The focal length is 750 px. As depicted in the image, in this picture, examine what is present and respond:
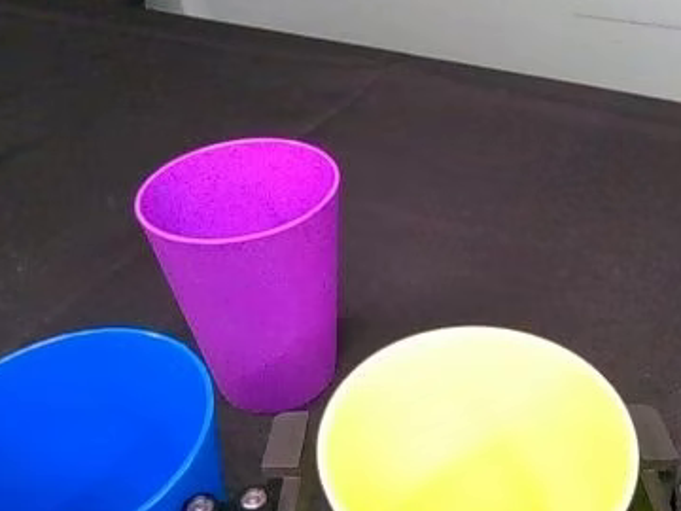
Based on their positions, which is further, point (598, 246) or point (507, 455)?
point (598, 246)

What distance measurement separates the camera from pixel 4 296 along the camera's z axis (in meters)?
0.34

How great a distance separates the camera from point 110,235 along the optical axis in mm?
376

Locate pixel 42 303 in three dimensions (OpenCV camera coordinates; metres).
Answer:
(-0.128, 0.021, 0.337)

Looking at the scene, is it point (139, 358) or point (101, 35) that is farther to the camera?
point (101, 35)

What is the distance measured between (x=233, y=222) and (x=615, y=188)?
20.1 centimetres

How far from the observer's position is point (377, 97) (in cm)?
47.9

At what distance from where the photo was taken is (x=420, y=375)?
0.18 metres

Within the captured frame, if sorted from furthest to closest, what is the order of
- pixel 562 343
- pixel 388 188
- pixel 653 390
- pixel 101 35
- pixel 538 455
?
1. pixel 101 35
2. pixel 388 188
3. pixel 562 343
4. pixel 653 390
5. pixel 538 455

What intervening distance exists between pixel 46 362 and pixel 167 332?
0.411 feet

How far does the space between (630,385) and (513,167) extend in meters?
0.16

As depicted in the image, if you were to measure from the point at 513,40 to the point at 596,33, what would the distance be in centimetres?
9.3

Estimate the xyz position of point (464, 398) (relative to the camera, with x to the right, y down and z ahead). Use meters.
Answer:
(0.030, 0.035, 0.179)

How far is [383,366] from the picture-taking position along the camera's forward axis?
17.2 cm

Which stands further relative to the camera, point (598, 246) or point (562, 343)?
point (598, 246)

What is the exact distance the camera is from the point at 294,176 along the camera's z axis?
10.46 inches

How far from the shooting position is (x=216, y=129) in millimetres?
462

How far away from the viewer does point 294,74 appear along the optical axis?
52.1cm

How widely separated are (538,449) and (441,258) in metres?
0.16

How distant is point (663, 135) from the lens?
405 mm

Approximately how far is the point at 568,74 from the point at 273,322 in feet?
2.01

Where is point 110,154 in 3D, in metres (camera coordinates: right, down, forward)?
(-0.133, -0.059, 0.448)

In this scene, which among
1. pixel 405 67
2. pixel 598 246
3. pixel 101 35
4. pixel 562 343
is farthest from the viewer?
pixel 101 35
